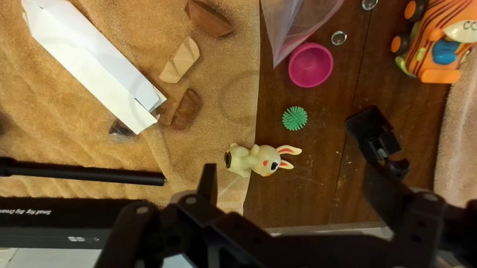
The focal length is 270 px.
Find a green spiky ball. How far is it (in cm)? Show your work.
Pixel: (294, 118)
Edges: (281, 118), (307, 118)
Size in pixels = 307 - 281 = 26 px
True size: about 4.0 cm
Depth = focal length * true size / size in pixels = 270 * 4.0 / 26 = 41.5 cm
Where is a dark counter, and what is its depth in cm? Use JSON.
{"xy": [316, 201], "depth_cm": 60.1}
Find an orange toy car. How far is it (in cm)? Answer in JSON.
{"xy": [439, 39], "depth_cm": 33.3}
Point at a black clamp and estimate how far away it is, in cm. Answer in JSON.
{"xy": [374, 139], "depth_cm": 40.4}
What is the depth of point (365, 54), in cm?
39.2
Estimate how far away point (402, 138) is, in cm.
49.0
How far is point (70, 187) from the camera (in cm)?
52.4
